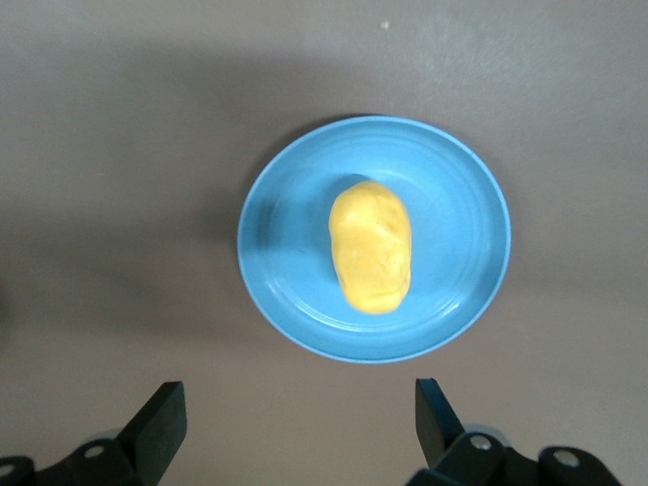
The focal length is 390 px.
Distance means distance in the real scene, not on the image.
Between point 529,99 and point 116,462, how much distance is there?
293 mm

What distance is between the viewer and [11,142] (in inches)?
11.49

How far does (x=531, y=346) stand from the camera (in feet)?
1.120

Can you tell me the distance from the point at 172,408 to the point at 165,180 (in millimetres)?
204

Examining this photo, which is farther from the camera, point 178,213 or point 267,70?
point 178,213

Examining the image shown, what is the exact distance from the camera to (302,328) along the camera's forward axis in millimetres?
326

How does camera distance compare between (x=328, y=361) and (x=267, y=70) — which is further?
(x=328, y=361)

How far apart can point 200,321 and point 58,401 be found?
19.6 centimetres

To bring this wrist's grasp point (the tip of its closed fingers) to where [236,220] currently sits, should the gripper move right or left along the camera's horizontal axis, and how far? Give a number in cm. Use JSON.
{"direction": "left", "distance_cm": 6.0}

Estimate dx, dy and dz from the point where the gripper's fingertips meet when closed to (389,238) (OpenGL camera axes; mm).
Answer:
(51, 64, -91)

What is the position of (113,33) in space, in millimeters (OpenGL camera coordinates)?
(-141, 140, -258)

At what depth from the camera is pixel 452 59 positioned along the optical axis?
25.4 cm

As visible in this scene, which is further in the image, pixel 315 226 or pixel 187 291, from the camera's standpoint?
pixel 187 291

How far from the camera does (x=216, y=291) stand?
335mm

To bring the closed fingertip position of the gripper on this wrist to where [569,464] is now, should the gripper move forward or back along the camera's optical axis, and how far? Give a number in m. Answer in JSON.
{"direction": "back", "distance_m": 0.071}

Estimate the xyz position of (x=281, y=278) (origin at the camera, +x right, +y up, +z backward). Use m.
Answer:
(-0.035, -0.027, -0.313)

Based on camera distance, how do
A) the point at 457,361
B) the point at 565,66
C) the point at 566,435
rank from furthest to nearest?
the point at 566,435 > the point at 457,361 > the point at 565,66

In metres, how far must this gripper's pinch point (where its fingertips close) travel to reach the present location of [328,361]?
0.203

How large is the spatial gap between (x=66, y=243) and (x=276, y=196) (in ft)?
0.622

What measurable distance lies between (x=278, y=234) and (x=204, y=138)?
0.088 m

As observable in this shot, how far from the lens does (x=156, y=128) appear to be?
0.924 feet

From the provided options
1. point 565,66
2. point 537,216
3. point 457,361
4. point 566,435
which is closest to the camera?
point 565,66

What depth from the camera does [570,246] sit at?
0.990 ft

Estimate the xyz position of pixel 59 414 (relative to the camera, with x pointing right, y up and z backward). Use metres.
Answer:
(-0.282, -0.179, -0.409)

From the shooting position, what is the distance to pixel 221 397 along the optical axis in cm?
38.5

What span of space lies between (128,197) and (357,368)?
0.245 m

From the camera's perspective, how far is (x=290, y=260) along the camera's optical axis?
307 mm
